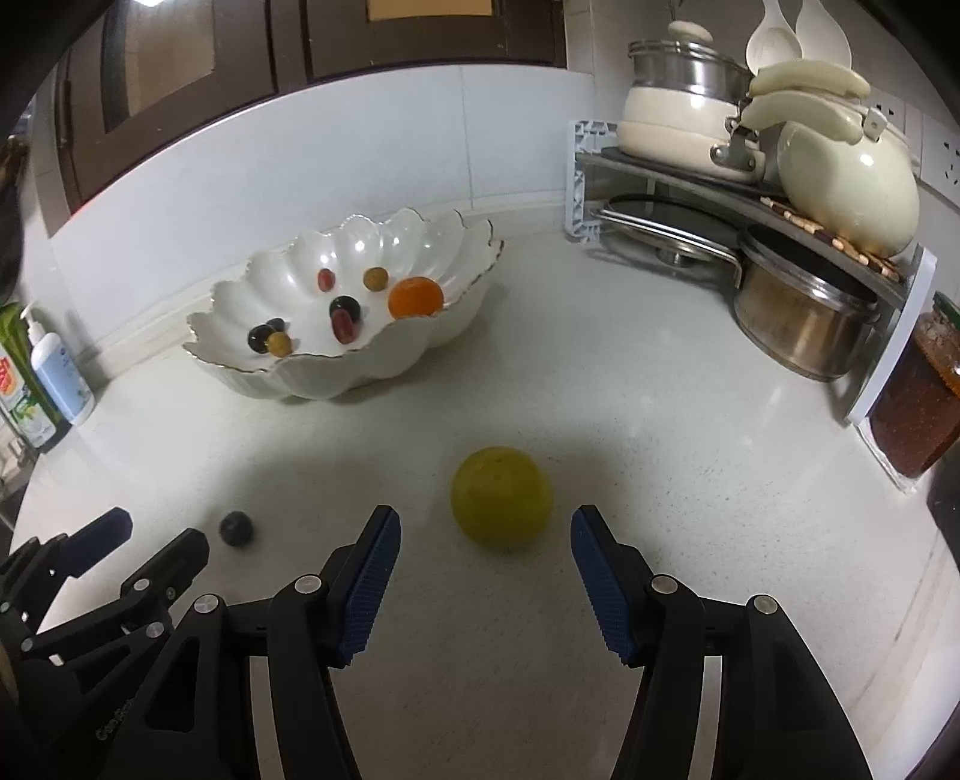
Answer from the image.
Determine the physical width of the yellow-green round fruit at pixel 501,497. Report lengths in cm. 4.8 centimetres.
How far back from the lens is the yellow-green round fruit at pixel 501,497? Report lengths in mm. 151 millimetres.
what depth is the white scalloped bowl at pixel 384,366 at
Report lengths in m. 0.220 metres.
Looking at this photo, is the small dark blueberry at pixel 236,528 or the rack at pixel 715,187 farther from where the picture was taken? The rack.
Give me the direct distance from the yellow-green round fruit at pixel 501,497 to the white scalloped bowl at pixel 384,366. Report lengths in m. 0.116 metres.
